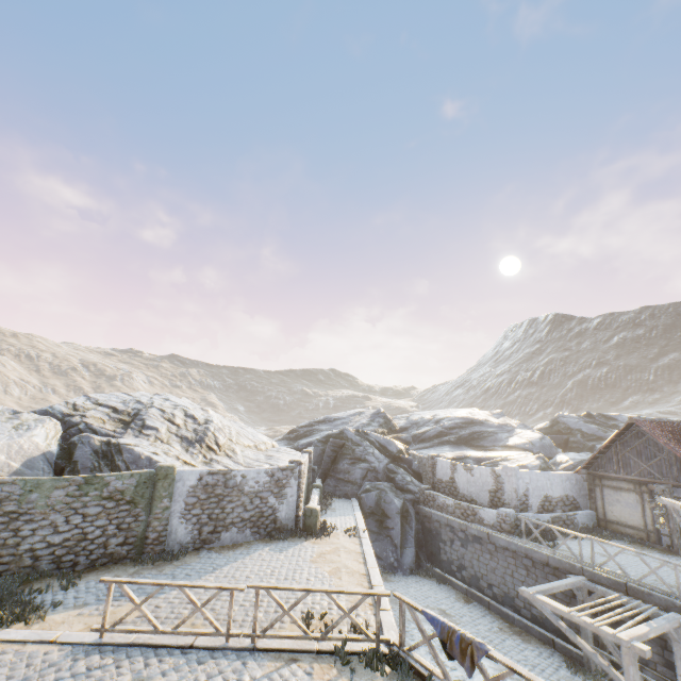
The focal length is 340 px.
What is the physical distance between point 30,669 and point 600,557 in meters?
19.3

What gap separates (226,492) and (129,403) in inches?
495

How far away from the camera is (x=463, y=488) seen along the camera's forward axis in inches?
821

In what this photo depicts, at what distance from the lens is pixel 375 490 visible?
22.8 m

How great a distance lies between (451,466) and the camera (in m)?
22.0

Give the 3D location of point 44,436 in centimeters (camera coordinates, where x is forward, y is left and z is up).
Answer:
(1449, 1261, -410)

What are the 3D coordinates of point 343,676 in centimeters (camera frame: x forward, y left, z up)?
(711, -6, -701)

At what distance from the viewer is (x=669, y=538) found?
621 inches

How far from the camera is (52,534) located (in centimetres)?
1104

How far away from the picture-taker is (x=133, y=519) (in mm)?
12352

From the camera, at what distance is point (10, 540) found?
10.5 m

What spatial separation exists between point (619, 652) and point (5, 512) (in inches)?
726

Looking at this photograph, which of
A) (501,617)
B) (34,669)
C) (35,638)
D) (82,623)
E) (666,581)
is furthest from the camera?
(501,617)

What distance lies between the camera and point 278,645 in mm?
7891

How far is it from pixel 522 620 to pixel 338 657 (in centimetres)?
1188

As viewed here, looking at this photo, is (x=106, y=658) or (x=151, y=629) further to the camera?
(x=151, y=629)

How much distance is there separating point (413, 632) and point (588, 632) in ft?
21.3

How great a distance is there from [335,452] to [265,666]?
63.2 feet

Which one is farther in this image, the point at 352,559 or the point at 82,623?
the point at 352,559

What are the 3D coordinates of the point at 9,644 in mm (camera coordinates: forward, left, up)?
(7613, 7411, -6792)

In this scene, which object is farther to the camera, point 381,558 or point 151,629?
point 381,558

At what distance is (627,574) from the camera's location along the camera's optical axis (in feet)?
40.2

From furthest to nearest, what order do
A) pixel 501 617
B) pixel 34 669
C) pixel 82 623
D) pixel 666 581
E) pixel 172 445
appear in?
1. pixel 172 445
2. pixel 501 617
3. pixel 666 581
4. pixel 82 623
5. pixel 34 669
